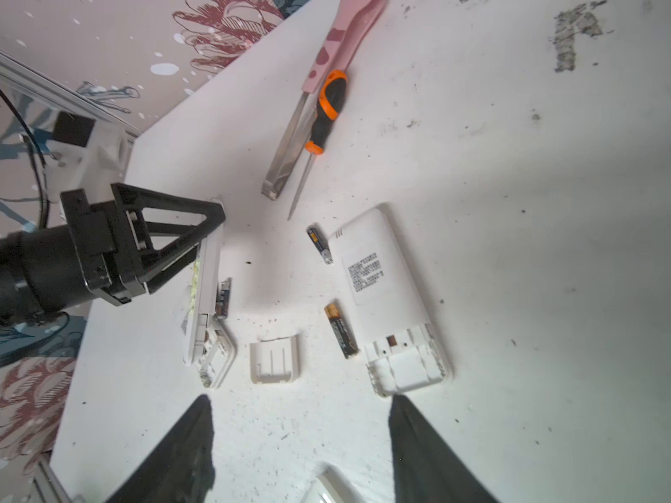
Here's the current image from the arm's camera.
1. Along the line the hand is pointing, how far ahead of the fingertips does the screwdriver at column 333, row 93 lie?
0.258 m more.
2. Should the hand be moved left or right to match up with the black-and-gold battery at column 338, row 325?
Right, judging by the image.
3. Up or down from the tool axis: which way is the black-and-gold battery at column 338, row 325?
It's down in the gripper's frame.
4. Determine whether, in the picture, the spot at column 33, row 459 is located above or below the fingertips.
In the picture, the spot at column 33, row 459 is below the fingertips.
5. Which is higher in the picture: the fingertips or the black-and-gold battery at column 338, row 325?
In the picture, the black-and-gold battery at column 338, row 325 appears higher than the fingertips.
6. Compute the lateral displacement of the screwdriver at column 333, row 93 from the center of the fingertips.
It's 0.034 m right.
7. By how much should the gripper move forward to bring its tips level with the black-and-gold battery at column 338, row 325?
0.118 m more.
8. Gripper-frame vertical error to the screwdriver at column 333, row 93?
The screwdriver at column 333, row 93 is 0.089 m up.
